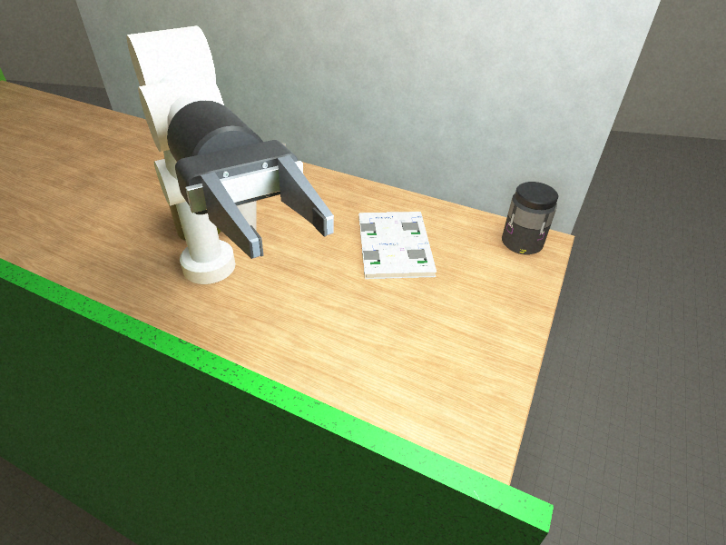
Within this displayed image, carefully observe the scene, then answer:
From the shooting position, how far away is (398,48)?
123.2cm

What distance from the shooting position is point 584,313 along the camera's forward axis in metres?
1.888

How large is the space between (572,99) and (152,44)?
0.957 meters

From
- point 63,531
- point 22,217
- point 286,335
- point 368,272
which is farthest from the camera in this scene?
point 63,531

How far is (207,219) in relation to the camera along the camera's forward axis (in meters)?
0.761

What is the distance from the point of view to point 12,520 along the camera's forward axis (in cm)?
128.3

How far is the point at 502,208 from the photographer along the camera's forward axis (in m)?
1.375

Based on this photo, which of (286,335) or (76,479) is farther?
(76,479)

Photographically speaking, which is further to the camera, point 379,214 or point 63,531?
point 63,531

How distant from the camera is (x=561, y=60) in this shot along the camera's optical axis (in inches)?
42.72

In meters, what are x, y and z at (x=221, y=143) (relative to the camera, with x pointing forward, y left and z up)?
(0.413, 0.121, 0.110)

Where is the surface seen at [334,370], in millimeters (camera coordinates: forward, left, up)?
(693, 41, -140)

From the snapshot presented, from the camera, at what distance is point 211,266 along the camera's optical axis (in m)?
0.801

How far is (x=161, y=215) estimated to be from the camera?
3.166 ft

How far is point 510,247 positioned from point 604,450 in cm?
93.6

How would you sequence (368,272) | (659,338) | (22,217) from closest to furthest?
(368,272), (22,217), (659,338)

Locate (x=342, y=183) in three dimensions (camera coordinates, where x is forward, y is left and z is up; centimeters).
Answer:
(106.7, 4.5, 19.6)

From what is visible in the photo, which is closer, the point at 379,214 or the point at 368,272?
the point at 368,272

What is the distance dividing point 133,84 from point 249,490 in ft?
5.403

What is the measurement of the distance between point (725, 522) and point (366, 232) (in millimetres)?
1299

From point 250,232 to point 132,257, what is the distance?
630mm

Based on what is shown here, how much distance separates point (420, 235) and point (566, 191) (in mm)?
566

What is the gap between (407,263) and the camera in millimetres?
851
